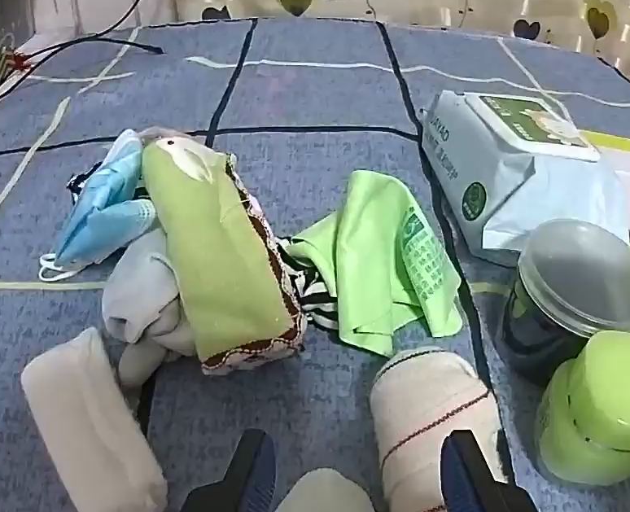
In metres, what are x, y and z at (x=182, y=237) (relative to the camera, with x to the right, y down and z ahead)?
(-0.057, -0.009, 0.211)

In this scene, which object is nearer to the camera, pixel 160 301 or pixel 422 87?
pixel 160 301

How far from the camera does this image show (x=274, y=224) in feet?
1.015

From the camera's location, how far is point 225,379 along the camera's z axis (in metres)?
0.228

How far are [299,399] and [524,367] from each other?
11.5 cm

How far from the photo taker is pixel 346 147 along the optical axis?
0.373 metres

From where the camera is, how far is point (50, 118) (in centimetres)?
41.8

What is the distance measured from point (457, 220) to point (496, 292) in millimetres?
60

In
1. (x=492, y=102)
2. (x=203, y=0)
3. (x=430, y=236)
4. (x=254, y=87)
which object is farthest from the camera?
(x=203, y=0)

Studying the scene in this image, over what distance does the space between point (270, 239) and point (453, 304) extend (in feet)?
0.340

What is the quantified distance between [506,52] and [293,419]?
56.1 cm

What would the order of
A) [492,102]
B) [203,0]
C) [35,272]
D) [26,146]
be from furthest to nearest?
[203,0] > [26,146] > [492,102] > [35,272]

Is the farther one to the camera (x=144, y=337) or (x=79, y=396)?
(x=144, y=337)

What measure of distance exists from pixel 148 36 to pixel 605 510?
0.660m

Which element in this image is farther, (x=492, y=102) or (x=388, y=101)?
(x=388, y=101)

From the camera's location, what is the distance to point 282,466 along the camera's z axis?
0.198m

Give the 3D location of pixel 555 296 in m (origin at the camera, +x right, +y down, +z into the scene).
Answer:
(0.103, 0.016, 0.196)

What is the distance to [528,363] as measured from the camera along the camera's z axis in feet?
0.764

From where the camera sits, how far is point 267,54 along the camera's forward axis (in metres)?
0.516

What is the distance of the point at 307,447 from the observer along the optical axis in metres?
0.204

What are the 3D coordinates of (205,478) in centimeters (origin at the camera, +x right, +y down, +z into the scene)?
(-4.7, 9.2, 19.2)

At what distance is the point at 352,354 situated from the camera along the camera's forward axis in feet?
0.792

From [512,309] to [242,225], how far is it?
5.42 inches
